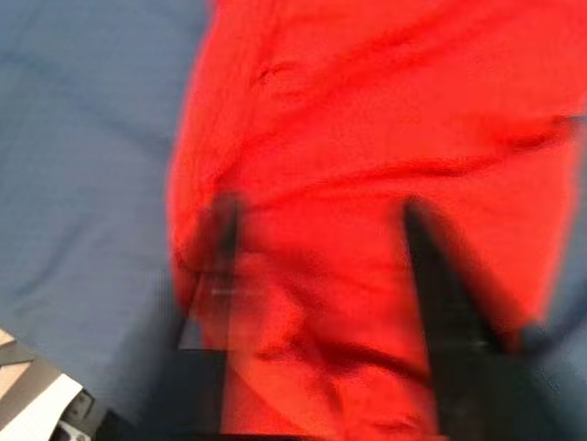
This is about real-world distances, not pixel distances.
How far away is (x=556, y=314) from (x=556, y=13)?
0.499 feet

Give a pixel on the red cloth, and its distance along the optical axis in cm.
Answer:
[398, 91], 17.5 cm

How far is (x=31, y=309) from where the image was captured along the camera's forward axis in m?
0.256

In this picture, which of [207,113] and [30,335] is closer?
[207,113]

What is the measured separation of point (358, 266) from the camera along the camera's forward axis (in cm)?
18.0

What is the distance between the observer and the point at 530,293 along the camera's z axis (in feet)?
0.634

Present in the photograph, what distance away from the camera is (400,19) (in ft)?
0.555

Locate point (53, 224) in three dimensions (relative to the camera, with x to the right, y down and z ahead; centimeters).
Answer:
(-12.5, 0.2, 23.9)

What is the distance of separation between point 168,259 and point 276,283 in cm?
8.6

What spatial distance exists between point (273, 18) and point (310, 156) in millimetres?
53

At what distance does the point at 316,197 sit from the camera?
18.0 centimetres

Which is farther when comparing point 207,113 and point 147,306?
point 147,306

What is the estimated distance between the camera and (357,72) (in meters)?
0.175

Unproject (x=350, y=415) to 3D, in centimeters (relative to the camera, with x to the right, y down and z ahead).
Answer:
(2.2, 7.6, 18.3)

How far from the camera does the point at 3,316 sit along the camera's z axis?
0.261 meters

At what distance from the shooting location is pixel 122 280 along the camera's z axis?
9.73 inches

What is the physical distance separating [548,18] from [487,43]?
2.3 centimetres
